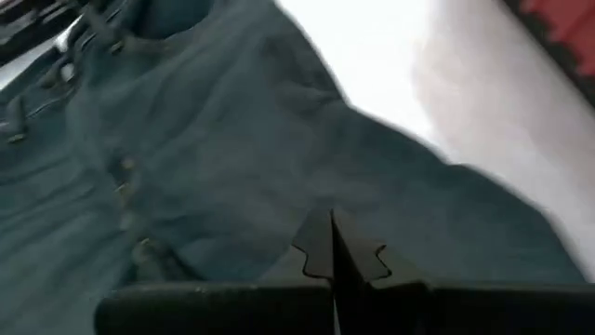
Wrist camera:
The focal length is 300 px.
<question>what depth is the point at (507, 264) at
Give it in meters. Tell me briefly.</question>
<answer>Roughly 0.204 m.</answer>
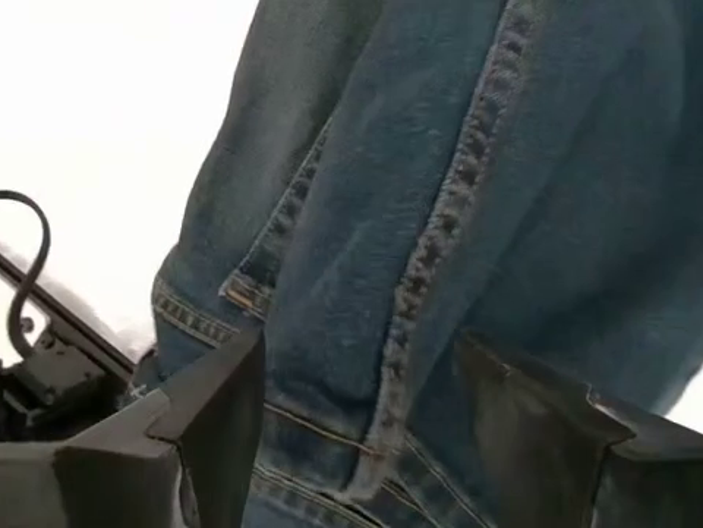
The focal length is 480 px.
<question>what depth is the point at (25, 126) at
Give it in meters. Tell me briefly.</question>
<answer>Roughly 0.254 m.</answer>
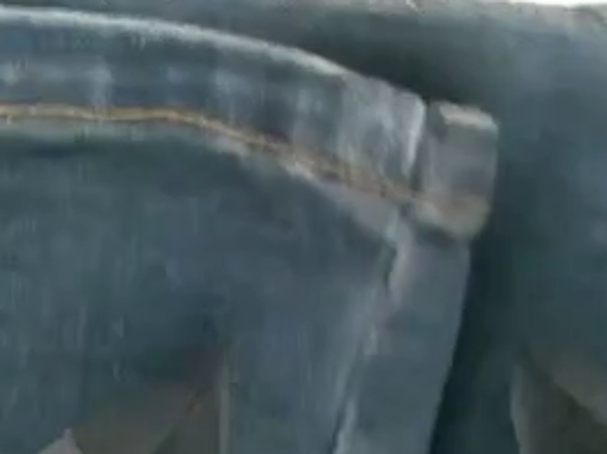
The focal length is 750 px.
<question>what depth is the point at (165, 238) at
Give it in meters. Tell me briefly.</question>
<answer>Roughly 0.114 m.</answer>
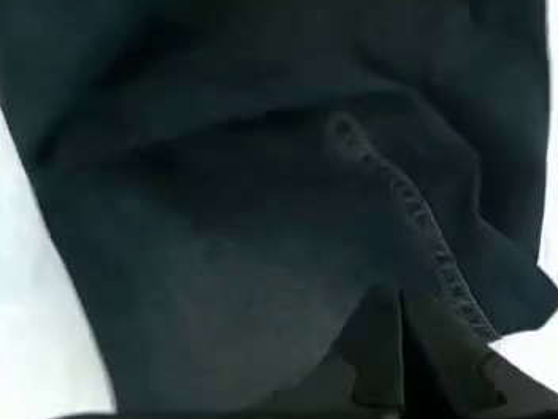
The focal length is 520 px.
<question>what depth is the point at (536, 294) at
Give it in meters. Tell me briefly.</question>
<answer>Roughly 0.260 m.</answer>
